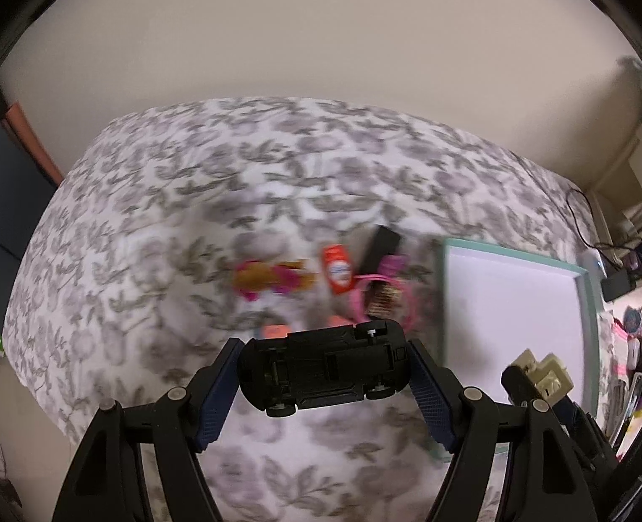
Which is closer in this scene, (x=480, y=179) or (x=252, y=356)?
(x=252, y=356)

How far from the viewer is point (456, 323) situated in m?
0.245

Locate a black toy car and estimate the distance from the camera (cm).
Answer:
(323, 367), 9.8 cm

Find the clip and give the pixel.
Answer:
[542,373]

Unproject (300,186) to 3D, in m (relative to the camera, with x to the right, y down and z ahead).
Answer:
(-0.026, -0.096, 0.322)

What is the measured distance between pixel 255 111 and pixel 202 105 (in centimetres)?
15.2

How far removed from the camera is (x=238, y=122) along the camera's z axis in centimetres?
39.8

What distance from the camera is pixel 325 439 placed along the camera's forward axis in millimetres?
201

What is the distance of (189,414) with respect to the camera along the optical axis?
0.198 ft

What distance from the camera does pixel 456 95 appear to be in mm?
364

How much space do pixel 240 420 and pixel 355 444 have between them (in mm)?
113

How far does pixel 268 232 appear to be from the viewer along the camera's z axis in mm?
296

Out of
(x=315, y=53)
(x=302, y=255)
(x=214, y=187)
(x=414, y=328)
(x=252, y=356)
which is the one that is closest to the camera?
(x=252, y=356)

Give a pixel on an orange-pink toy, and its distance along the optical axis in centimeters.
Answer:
(269, 276), 23.5 centimeters

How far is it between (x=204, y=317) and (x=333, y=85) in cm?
45.4

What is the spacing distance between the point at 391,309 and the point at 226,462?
23.4 centimetres

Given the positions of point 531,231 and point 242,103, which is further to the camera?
point 242,103

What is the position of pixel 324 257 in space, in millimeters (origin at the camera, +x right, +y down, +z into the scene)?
(4, -4, 266)

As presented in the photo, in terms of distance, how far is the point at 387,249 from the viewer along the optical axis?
9.59 inches

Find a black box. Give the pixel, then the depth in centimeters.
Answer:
(380, 247), 24.5 centimeters

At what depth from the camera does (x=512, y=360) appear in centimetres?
22.2

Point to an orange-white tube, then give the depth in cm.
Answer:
(338,270), 25.5 cm
